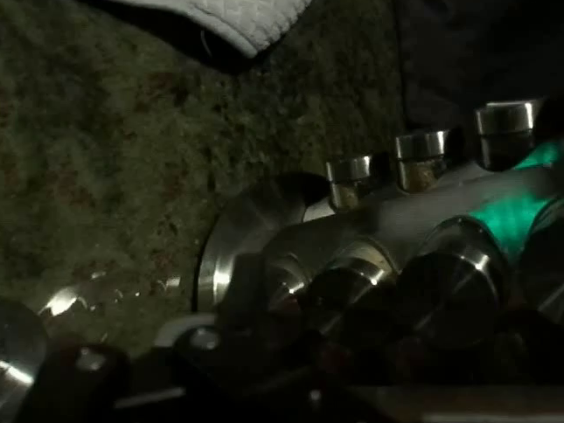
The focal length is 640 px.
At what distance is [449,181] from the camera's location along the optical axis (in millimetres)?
353

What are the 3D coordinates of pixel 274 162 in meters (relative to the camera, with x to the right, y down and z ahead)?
(-0.005, -0.036, 0.477)

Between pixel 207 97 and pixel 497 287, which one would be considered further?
pixel 207 97

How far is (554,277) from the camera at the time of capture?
0.812ft

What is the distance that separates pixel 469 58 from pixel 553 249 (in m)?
0.509

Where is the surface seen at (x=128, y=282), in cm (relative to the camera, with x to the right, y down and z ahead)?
(-8.7, 4.1, 37.5)

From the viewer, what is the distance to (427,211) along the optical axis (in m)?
0.327

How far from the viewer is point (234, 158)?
1.474ft

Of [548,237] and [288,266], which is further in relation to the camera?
[288,266]

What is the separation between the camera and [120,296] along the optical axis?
0.369 meters

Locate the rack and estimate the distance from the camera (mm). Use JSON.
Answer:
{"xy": [425, 210], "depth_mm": 328}

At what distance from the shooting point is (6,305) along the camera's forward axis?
238mm

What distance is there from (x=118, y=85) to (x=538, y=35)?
51.4 centimetres

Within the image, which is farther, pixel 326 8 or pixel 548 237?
pixel 326 8

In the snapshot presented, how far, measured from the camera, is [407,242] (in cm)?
32.4

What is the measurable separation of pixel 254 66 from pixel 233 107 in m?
0.044

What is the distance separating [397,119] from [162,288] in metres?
0.314

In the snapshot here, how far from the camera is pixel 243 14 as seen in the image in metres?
0.436
